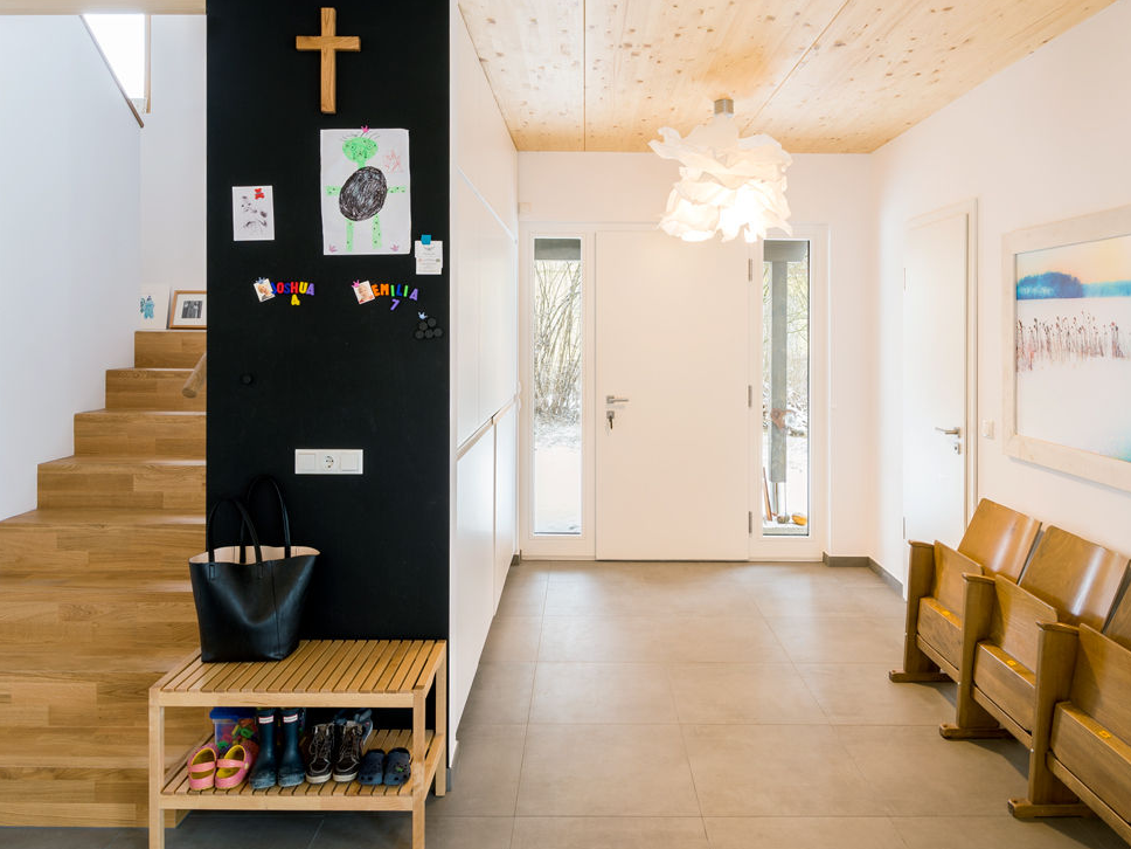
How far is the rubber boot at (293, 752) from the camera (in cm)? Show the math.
Edge pixels: (291, 708), (291, 787)
Physical span across the line of sight ≈ 21.8 cm
Span in pixels = 787 - 708 = 79 px
Focal length ≈ 870 px
Depth = focal length · physical span / span in pixels = 870 · 21.8 / 79 = 240.1 cm
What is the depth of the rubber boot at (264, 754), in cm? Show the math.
Edge pixels: (263, 708), (263, 790)
Physical span across the line of sight ≈ 22.8 cm
Span in pixels = 790 - 708 = 82 px
Depth = focal length · physical span / span in pixels = 870 · 22.8 / 82 = 241.9 cm
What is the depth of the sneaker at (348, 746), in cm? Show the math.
Edge pixels: (353, 718), (344, 783)
Physical span across the line of sight ≈ 18.2 cm
Span in pixels = √((353 - 344)² + (783 - 718)²) = 66 px
Depth = focal length · physical span / span in pixels = 870 · 18.2 / 66 = 239.9 cm
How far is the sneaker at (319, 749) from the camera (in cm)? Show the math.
Edge pixels: (324, 721), (317, 784)
Physical span across the line of sight ≈ 17.3 cm
Span in pixels = √((324 - 317)² + (784 - 721)²) = 63 px
Depth = focal length · physical span / span in pixels = 870 · 17.3 / 63 = 238.9 cm
